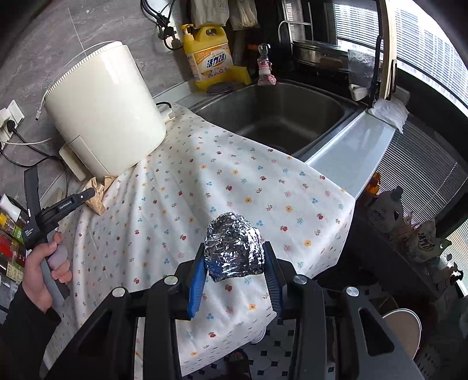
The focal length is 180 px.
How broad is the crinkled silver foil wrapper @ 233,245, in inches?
1.3 inches wide.
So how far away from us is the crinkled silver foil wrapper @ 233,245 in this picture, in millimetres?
Around 98 millimetres.
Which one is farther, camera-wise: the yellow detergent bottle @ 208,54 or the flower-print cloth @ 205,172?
The yellow detergent bottle is more distant.
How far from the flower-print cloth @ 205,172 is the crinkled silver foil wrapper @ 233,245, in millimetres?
Just about 171 millimetres.
